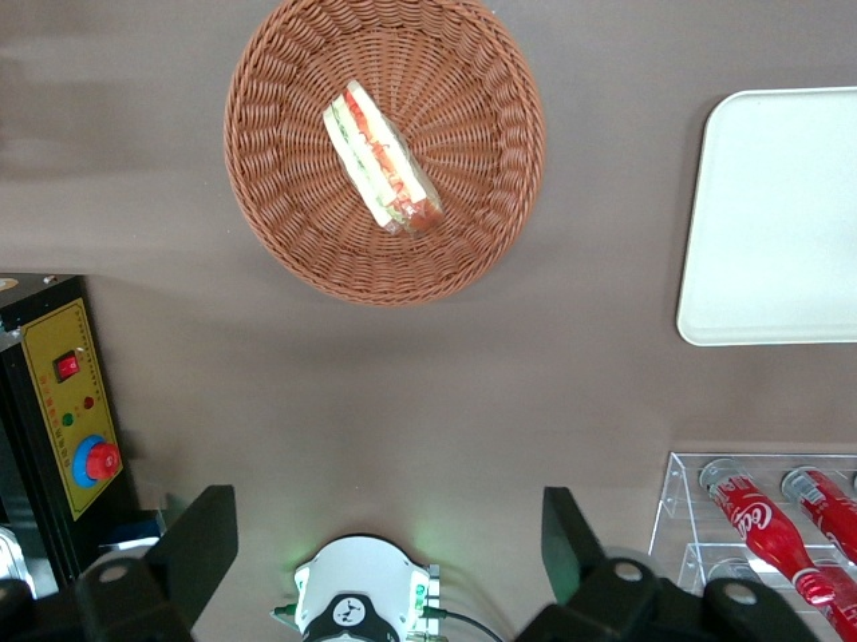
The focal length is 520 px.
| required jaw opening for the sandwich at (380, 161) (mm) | 54 |
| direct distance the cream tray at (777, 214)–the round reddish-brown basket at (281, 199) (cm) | 51.4 |
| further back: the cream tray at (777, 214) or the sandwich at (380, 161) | cream tray |
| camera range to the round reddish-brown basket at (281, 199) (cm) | 52.4 |
